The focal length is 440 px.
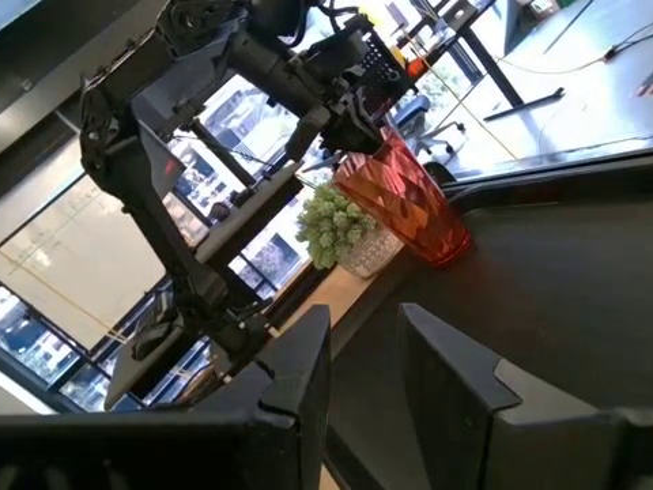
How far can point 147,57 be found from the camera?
0.513 m

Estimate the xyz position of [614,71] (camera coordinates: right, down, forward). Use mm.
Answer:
(1727, -1042, 2624)

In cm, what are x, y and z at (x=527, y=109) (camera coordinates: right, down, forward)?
(146.7, -99.1, 321.3)

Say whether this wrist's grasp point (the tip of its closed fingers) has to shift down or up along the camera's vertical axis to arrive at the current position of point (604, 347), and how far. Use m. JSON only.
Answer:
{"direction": "down", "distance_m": 0.049}

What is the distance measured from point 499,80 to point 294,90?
3.281 m

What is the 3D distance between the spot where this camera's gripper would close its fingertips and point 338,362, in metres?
0.441

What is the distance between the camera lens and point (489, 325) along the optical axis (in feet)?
1.265

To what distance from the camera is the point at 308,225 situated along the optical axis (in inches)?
24.96

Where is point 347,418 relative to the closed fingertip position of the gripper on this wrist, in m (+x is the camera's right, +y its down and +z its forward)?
(0.010, 0.152, 0.324)

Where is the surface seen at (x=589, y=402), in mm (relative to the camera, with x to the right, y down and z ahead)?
(161, 96, 267)

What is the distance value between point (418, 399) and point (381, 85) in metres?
2.616

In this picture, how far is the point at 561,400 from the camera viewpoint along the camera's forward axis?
0.201 feet

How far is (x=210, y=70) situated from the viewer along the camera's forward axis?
0.498m

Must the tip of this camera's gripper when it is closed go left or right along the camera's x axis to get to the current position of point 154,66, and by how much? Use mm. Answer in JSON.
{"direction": "left", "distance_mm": 213}

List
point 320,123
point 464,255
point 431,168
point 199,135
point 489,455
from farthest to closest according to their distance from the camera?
point 199,135 > point 431,168 > point 464,255 > point 320,123 > point 489,455

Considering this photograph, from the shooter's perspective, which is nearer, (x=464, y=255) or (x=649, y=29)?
(x=464, y=255)

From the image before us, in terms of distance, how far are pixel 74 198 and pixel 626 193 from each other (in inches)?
141.96

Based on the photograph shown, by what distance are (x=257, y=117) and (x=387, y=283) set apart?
3.304 metres

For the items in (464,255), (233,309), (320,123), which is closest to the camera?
(320,123)

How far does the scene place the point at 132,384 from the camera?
106.2cm

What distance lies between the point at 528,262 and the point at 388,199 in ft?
0.509

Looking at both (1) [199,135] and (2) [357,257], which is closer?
(2) [357,257]

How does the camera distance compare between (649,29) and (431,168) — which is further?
(649,29)

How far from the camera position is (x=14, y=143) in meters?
3.251

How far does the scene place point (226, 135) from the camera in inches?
141.00

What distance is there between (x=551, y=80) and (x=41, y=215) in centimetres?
387.8

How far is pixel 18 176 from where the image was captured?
330.8 cm
